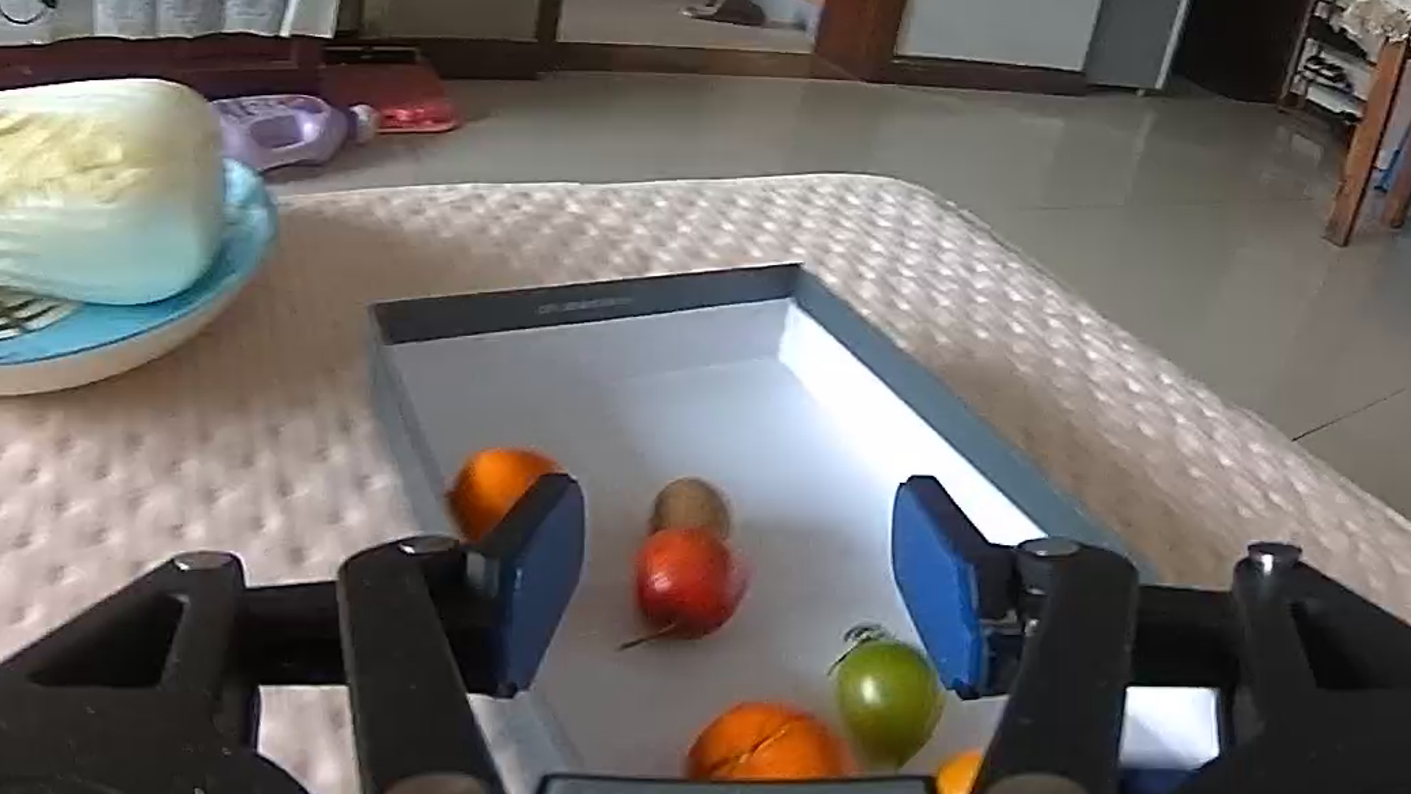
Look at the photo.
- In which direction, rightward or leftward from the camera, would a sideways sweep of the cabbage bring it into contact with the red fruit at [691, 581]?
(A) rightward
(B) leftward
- A
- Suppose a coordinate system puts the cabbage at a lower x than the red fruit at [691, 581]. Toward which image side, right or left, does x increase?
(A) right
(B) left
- A
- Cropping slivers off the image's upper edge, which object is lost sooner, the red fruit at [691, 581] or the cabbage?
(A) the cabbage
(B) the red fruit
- A
